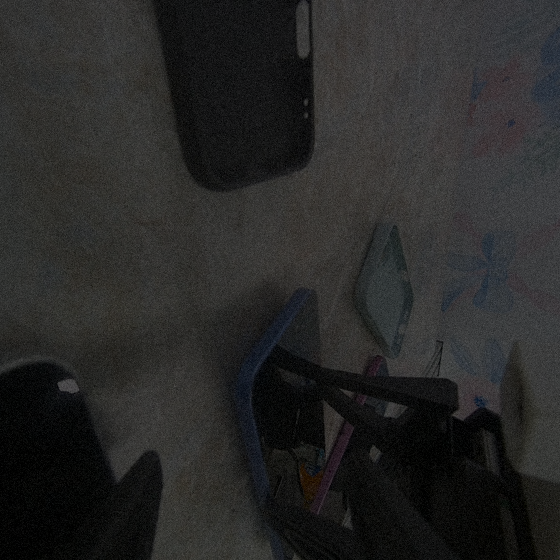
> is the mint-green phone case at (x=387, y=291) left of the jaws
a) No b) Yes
a) No
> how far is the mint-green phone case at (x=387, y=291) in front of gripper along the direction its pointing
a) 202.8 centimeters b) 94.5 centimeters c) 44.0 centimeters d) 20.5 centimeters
d) 20.5 centimeters
